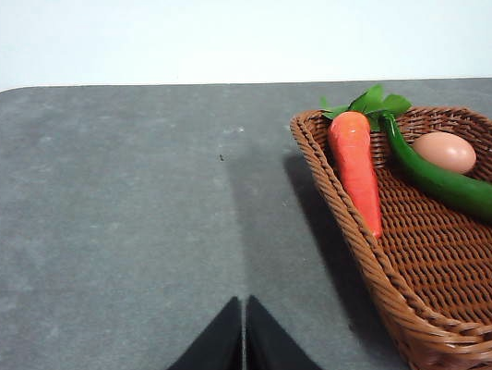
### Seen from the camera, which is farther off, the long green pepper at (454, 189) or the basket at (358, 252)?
long green pepper

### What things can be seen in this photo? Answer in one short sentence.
A wicker basket, a carrot, a long green vegetable and an egg are in view, along with a grey surface and the dark tip of a gripper.

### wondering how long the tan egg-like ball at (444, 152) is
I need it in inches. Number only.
2.1

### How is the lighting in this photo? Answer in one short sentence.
The scene is brightly lit, with a soft shadow falling on the grey surface.

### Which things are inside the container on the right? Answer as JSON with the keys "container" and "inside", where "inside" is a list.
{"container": "brown wicker basket", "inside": ["red-orange carrot with green leaves", "long green vegetable", "tan egg"]}

